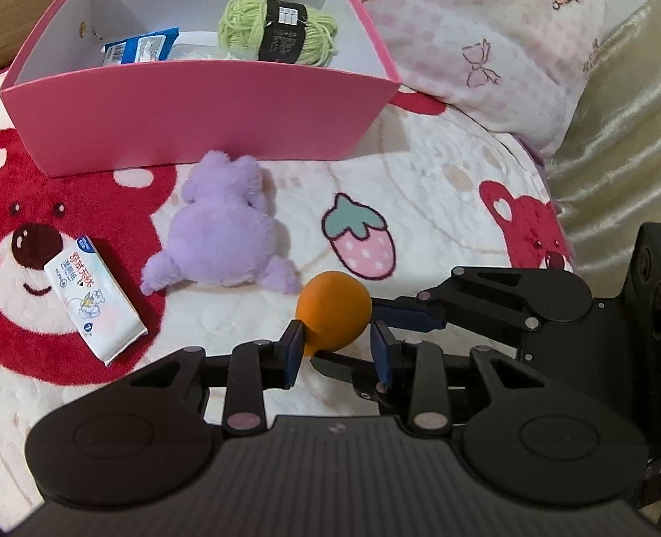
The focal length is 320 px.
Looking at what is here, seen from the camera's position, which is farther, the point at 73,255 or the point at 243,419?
the point at 73,255

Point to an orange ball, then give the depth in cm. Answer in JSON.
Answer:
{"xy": [334, 311], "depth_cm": 14.6}

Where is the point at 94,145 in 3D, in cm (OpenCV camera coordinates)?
(-18.1, -9.2, 18.0)

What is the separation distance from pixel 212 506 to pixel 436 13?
441 mm

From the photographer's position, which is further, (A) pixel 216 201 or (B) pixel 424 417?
(A) pixel 216 201

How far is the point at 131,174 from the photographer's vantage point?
0.727 ft

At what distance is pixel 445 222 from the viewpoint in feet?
1.080

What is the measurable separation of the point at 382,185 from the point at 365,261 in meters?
0.085

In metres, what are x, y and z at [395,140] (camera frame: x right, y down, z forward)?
(0.073, -0.144, 0.335)

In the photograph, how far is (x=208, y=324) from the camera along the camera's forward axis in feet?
0.701

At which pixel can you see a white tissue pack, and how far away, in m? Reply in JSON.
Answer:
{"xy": [93, 298], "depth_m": 0.171}

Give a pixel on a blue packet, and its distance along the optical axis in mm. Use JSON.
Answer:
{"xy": [140, 47], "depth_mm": 211}

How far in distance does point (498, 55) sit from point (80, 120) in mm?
475

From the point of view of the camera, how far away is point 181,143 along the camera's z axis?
0.213m

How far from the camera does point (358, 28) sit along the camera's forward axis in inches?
9.19

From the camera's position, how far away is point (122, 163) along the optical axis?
0.212 meters

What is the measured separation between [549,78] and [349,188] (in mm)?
387

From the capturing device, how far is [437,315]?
0.541ft

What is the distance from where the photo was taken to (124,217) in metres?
0.214

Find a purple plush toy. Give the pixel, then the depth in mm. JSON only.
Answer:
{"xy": [220, 243], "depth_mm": 206}

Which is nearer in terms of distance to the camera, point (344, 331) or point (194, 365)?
point (194, 365)

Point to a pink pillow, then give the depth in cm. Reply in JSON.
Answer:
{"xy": [481, 55], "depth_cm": 31.9}

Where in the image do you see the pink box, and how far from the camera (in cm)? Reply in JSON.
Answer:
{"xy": [195, 114], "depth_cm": 18.8}
